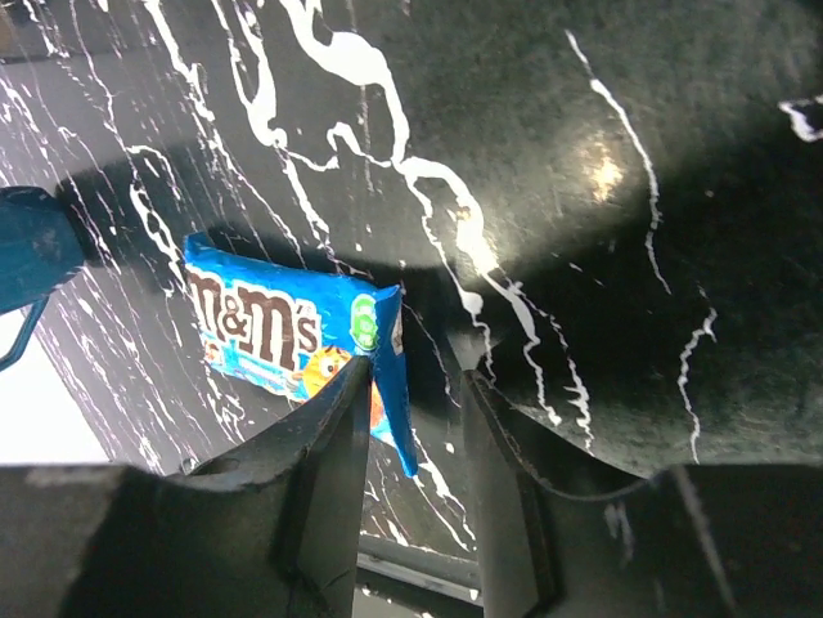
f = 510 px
The lateral move that lines the hand up with the blue mug is 0.237 metres to the left.
The blue mug has a depth from the camera of 0.318 metres.
Straight-line range from the fingertips to the blue candy bag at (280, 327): 0.058 metres.
